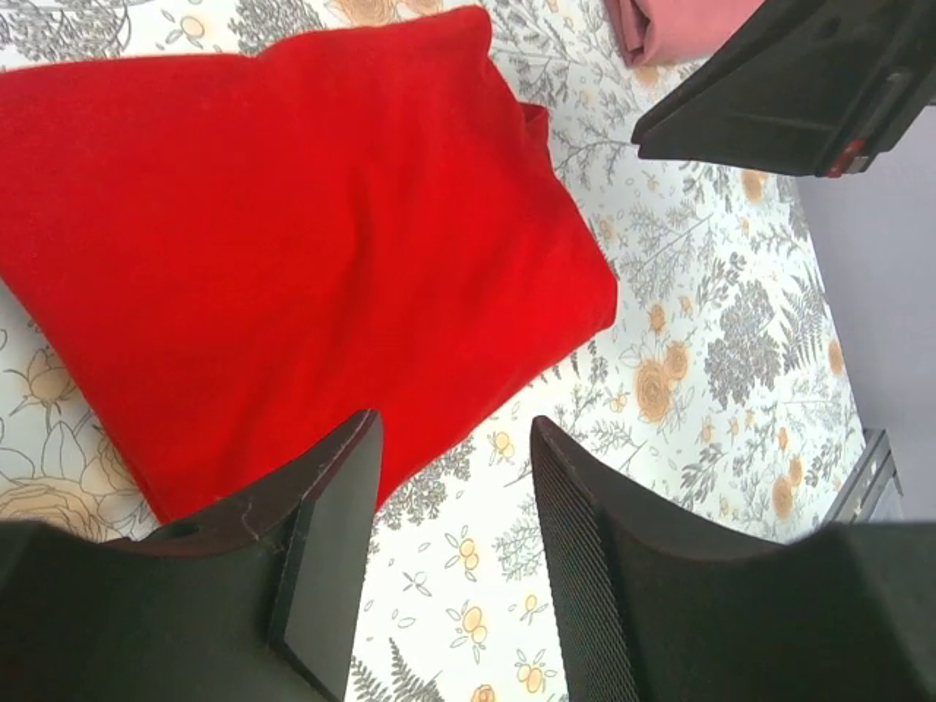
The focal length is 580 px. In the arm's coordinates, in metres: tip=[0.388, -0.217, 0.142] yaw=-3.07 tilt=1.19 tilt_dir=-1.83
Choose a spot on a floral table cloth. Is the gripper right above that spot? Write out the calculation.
Floral table cloth: at (712, 395)
Spot straight below the gripper: (298, 438)
Gap right in the picture ≈ 0.364 m
Gap up in the picture ≈ 0.050 m
Picture right, in the arm's axes = (cos(yaw), sin(yaw)) = (cos(-3.07), sin(-3.07)) = (-0.997, -0.072)
Picture up, in the arm's axes = (-sin(yaw), cos(yaw)) = (0.072, -0.997)
Move = gap right × picture right + gap up × picture up = 0.364 × (-0.997, -0.072) + 0.050 × (0.072, -0.997) = (-0.359, -0.076) m
Target = tip + move = (0.388, -0.217) + (-0.359, -0.076) = (0.029, -0.293) m
Length of the move = √((-0.359)² + (-0.076)²) = 0.367 m
Lined up (within 0.02 m)? 0.367 ≥ 0.02, so no
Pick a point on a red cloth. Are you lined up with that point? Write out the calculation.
Red cloth: at (310, 233)
Spot straight below the gripper: (298, 438)
Gap right in the picture ≈ -0.001 m
Gap up in the picture ≈ 0.085 m
Picture right, in the arm's axes = (cos(yaw), sin(yaw)) = (cos(-3.07), sin(-3.07)) = (-0.997, -0.072)
Picture up, in the arm's axes = (-sin(yaw), cos(yaw)) = (0.072, -0.997)
Move = gap right × picture right + gap up × picture up = -0.001 × (-0.997, -0.072) + 0.085 × (0.072, -0.997) = (0.007, -0.085) m
Target = tip + move = (0.388, -0.217) + (0.007, -0.085) = (0.395, -0.302) m
Length of the move = √(0.007² + (-0.085)²) = 0.085 m
Lined up (within 0.02 m)? 0.085 ≥ 0.02, so no
